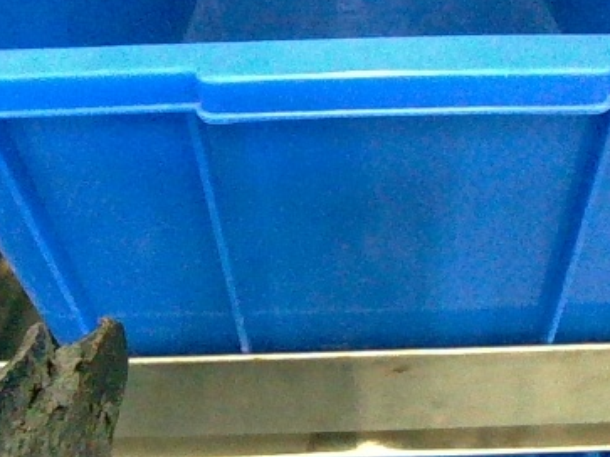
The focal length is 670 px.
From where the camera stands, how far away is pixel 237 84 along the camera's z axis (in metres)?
0.182

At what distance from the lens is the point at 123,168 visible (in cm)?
22.6

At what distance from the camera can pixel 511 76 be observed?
0.175m

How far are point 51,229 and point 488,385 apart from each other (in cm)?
18.6

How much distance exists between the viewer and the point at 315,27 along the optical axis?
0.544 m

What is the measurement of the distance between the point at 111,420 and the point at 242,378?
0.190 metres

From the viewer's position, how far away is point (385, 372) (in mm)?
281

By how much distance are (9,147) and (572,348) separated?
0.222 m

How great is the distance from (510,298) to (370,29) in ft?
1.095

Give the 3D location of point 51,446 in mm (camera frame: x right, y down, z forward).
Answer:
(-30, 26, 84)

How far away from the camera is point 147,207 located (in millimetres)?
239

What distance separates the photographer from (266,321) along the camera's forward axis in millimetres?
284

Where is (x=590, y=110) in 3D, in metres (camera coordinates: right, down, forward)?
(0.082, -0.034, 0.184)

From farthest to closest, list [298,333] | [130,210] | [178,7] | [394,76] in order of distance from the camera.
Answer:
[178,7], [298,333], [130,210], [394,76]

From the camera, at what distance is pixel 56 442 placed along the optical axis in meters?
0.085

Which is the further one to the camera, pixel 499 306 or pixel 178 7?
pixel 178 7

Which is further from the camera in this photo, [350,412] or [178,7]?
[178,7]

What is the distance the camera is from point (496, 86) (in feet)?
0.586

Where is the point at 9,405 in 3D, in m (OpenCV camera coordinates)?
(-0.034, 0.020, 0.082)

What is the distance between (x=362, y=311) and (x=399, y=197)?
0.067 meters

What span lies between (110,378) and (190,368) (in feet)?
0.613

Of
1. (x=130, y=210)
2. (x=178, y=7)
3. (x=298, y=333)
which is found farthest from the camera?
(x=178, y=7)

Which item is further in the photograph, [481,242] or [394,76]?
[481,242]
